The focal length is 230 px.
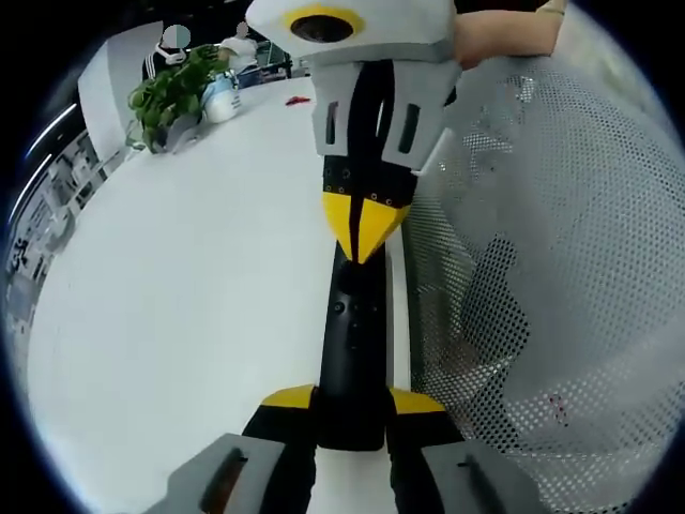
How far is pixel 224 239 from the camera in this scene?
0.197 m

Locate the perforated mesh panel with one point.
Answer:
(535, 268)

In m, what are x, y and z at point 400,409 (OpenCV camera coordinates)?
(0.020, 0.057, 0.083)

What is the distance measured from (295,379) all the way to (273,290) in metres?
0.071

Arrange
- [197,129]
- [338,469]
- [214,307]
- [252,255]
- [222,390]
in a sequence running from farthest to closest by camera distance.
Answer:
[197,129], [252,255], [214,307], [222,390], [338,469]

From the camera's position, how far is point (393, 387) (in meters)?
0.127

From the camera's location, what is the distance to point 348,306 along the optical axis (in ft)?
0.466

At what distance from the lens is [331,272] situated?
0.580 ft

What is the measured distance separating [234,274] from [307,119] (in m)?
0.396

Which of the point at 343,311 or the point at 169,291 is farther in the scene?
the point at 169,291

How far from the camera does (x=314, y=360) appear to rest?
5.49 inches

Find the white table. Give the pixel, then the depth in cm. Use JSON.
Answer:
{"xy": [182, 321], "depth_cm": 14.8}

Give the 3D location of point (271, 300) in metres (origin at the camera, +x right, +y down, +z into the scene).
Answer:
(-0.063, 0.018, 0.163)

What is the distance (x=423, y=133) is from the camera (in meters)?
0.090

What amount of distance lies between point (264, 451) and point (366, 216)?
12.2 centimetres

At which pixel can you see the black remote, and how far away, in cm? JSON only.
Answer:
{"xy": [353, 343], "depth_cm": 12.9}

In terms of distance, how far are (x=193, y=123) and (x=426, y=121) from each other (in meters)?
0.601

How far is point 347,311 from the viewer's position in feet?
0.460

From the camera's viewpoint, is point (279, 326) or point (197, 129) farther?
point (197, 129)

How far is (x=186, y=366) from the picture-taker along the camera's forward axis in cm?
12.8
